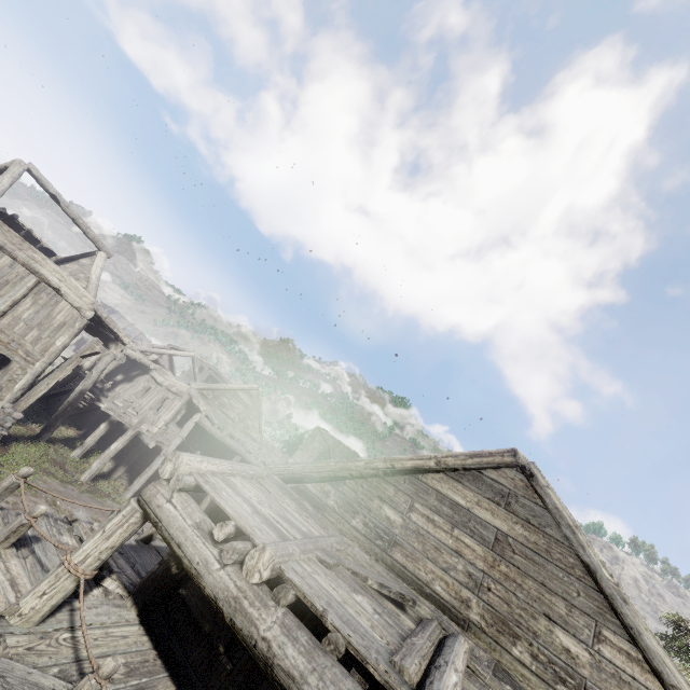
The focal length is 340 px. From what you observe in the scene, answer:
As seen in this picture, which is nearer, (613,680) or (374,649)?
(374,649)

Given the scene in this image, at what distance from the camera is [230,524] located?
4.79 meters

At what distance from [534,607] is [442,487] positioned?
81.7 inches

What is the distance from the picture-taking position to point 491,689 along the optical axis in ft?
14.7

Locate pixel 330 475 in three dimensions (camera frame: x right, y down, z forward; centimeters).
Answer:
(-30, 274, 723)

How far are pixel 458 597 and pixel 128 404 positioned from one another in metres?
18.1

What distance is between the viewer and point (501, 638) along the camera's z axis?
507 cm

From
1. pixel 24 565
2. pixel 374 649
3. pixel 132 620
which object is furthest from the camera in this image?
pixel 132 620

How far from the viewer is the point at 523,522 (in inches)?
229

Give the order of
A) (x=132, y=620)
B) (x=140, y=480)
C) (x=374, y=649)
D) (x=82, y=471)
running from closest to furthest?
(x=374, y=649) → (x=132, y=620) → (x=82, y=471) → (x=140, y=480)

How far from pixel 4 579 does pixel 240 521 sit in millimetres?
3310

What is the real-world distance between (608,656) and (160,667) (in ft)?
21.5

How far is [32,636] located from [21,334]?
13319 millimetres

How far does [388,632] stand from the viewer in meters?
4.25

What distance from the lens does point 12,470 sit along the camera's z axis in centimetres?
1096

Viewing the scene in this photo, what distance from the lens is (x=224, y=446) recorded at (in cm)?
2312

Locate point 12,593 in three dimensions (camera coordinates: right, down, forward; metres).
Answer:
(-4.46, 3.33, 4.62)

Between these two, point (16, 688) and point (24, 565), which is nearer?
point (16, 688)

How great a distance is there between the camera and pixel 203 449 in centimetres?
2206

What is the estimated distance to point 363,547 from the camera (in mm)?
6332

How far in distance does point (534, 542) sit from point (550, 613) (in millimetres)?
915

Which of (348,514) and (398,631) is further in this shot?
(348,514)

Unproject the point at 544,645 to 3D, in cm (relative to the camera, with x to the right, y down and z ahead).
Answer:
(284, 427, 490)
